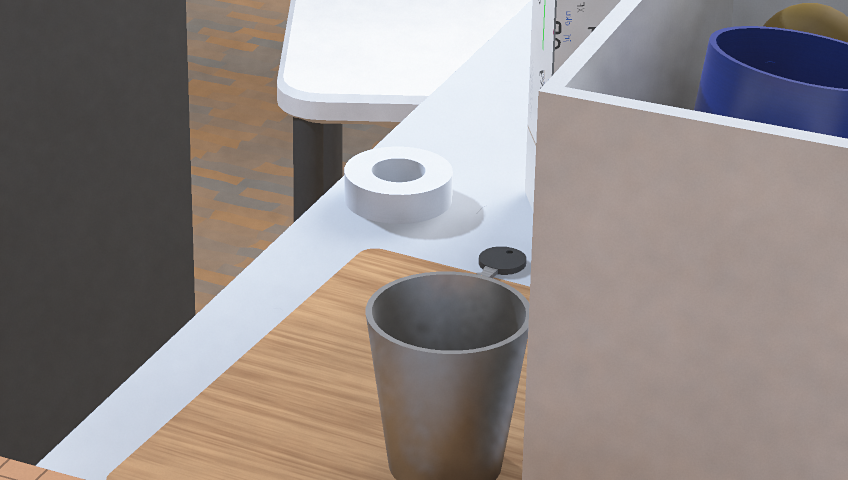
3D distance between the cup seen at 441,389 and the key seen at 501,261 ... 0.25 metres
depth order the key seen at 501,261 vs the cup seen at 441,389 - farther ... the key
camera distance difference the surface at 528,155 vs the surface at 832,479 ... 0.36 metres
the surface at 437,381 depth ... 1.15 metres
